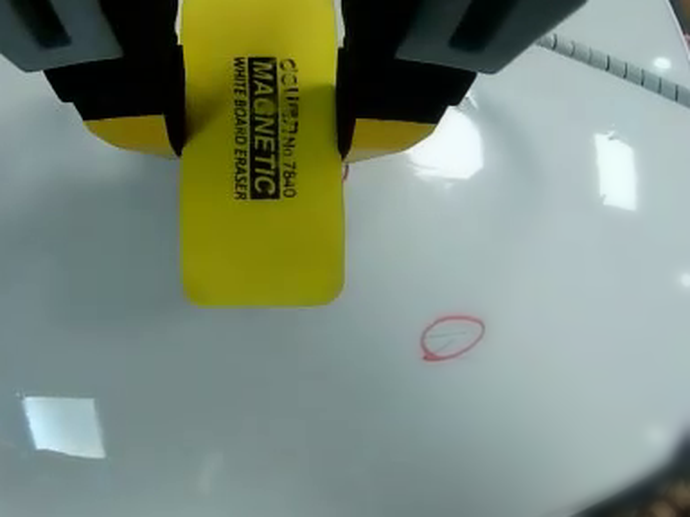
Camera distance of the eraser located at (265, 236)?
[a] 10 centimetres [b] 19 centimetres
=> [a]
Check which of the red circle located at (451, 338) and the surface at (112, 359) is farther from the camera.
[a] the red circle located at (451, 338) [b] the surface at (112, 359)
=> [a]
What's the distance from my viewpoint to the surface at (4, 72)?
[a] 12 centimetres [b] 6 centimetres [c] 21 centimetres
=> [a]
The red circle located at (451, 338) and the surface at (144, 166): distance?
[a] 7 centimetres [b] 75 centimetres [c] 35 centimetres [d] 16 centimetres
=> [d]
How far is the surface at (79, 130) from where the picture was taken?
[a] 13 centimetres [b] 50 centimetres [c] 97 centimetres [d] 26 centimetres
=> [a]
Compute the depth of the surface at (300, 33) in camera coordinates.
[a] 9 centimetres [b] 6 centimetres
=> [a]
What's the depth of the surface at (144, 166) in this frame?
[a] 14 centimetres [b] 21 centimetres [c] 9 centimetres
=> [a]
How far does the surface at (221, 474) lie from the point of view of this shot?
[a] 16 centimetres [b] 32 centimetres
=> [a]
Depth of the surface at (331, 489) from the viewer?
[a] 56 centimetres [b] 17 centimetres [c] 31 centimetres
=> [b]
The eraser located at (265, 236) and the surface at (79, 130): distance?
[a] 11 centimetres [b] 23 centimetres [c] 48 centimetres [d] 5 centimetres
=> [a]
